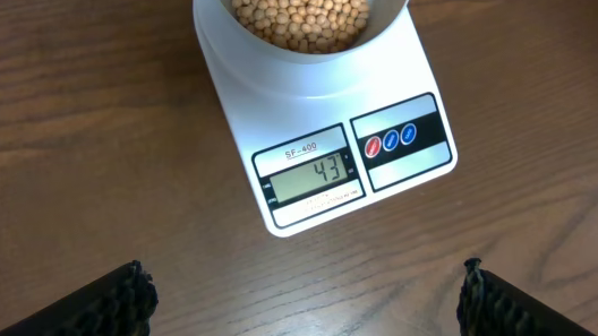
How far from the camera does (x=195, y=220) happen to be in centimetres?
26.2

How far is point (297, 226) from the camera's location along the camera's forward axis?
255 millimetres

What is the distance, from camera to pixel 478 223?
288 mm

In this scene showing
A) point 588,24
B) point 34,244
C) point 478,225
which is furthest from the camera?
point 588,24

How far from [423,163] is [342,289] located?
0.360 ft

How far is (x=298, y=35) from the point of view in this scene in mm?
226

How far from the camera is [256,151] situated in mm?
248

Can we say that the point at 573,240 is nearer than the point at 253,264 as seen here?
No

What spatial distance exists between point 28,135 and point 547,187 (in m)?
0.394

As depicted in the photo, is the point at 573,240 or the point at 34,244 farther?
the point at 573,240

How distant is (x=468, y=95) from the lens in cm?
29.4

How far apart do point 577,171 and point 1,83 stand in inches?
17.51

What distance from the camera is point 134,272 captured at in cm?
9.2

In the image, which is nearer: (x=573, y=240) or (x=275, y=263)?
(x=275, y=263)

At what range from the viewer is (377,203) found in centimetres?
27.9

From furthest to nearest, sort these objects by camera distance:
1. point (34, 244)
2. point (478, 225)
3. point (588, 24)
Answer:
point (588, 24) > point (478, 225) > point (34, 244)

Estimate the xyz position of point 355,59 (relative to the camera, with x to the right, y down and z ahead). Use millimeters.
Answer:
(39, -75, 252)

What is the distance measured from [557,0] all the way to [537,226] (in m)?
0.200

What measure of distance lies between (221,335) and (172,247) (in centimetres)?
7.0

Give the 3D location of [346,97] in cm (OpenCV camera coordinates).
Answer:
(3.3, -4.9, 25.7)

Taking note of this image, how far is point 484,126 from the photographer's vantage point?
295mm

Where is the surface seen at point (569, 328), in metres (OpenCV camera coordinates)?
(0.048, 0.029, 0.064)

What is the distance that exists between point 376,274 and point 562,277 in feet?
0.523
